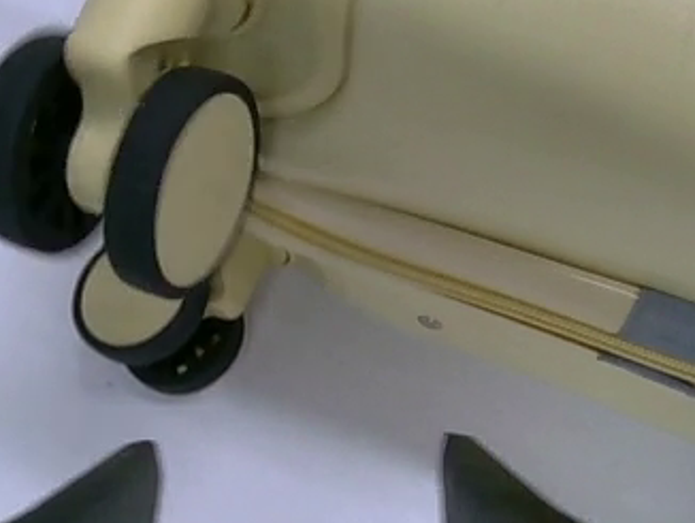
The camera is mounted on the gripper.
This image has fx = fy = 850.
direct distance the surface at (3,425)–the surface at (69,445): 30 mm
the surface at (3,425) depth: 350 mm
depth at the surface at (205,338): 352 mm
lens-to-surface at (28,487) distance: 340 mm
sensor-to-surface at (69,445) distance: 347 mm
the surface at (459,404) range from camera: 356 mm
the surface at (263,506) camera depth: 338 mm
